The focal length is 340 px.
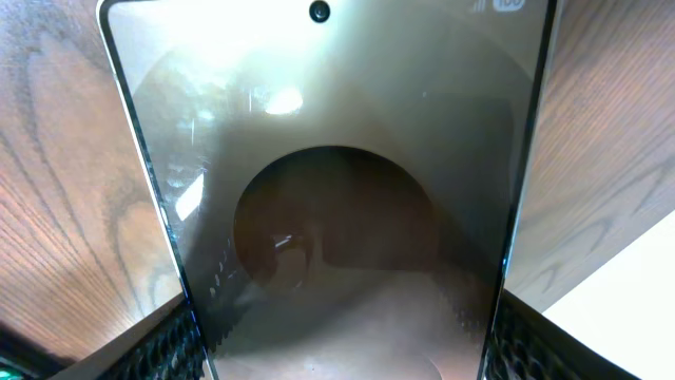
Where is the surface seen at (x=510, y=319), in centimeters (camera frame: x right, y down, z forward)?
(3.7, 2.8, 7.5)

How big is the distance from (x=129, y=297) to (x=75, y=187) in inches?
5.91

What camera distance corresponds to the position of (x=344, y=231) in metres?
0.074

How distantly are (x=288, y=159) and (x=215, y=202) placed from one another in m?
0.019

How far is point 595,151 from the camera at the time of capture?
0.287 metres

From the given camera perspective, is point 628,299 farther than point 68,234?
Yes

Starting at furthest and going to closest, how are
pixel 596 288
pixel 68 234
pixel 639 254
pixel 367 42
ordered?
pixel 596 288 → pixel 639 254 → pixel 68 234 → pixel 367 42

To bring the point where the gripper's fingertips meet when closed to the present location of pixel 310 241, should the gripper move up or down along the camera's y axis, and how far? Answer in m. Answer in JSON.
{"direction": "up", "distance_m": 0.023}

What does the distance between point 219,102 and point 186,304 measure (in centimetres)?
4.9

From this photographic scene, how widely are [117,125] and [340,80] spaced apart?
0.175 meters

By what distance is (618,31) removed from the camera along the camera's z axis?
7.97 inches

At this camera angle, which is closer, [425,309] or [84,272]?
[425,309]

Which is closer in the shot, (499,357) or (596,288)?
(499,357)

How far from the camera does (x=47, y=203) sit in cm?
21.7

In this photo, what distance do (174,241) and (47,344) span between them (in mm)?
413

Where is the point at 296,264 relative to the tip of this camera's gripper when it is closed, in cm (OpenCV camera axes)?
(-0.9, -1.7, -1.7)

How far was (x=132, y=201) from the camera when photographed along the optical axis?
0.230m

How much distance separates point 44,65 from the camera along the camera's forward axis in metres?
0.156

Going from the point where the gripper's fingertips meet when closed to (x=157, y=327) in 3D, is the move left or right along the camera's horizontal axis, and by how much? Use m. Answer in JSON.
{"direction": "left", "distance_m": 0.037}

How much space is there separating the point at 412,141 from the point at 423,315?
43 mm

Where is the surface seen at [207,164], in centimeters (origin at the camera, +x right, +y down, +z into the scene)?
(-2.7, -0.5, 6.9)

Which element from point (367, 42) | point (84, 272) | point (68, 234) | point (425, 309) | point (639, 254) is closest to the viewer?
point (367, 42)

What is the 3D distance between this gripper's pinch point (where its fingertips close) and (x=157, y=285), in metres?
0.279

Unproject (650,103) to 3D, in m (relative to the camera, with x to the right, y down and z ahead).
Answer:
(0.232, -0.065, 0.254)

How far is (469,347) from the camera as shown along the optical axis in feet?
0.280

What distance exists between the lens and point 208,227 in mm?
75

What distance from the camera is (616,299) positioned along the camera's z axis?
0.498 m
